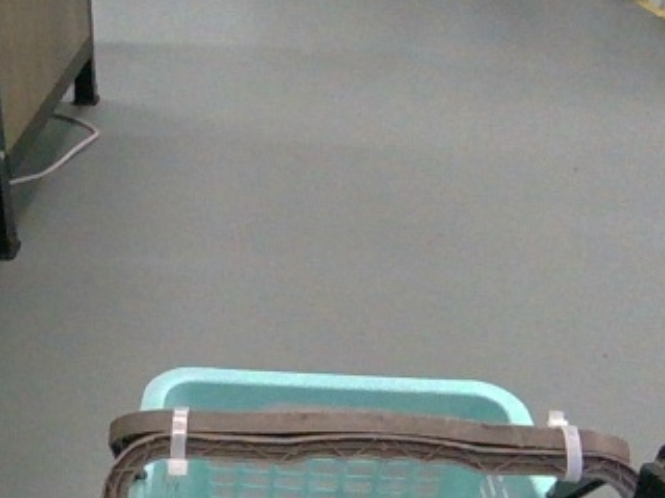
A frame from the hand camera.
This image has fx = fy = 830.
camera depth of the surface at column 506, row 490 (centimeters): 58
dist the surface at column 171, row 457 to the surface at column 506, row 490 (centimeters): 29
estimated depth of the surface at column 171, row 457 (centimeters): 39
the surface at column 169, row 382 depth (centimeters): 56
camera depth of the surface at column 44, row 250 (centimeters): 119
spatial distance the surface at column 169, row 382 to the surface at column 44, row 250 (centimeters): 71
